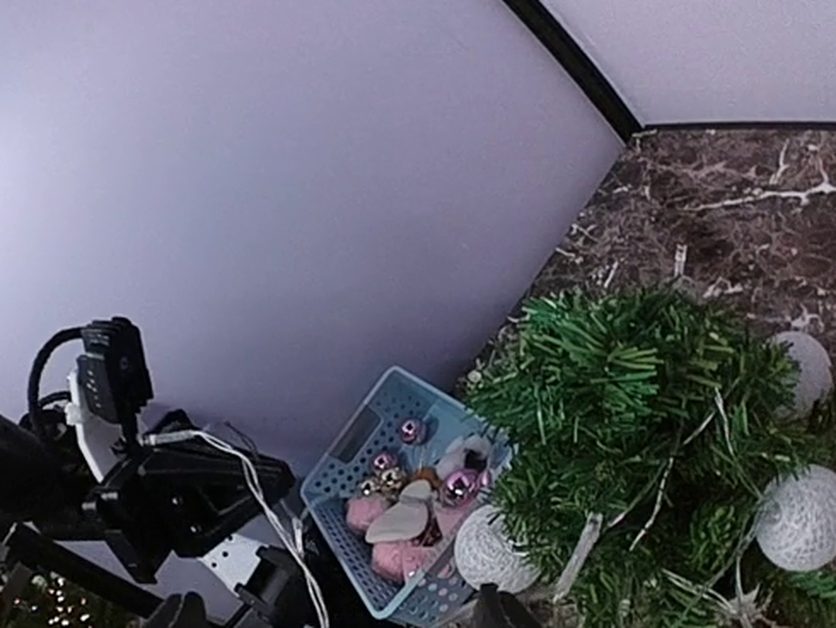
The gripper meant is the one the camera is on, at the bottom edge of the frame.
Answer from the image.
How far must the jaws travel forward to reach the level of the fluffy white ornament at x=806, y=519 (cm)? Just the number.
7.1
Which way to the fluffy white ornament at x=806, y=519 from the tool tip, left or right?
right
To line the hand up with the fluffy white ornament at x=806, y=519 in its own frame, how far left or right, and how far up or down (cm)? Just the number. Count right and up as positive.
[20.2, -6.9]
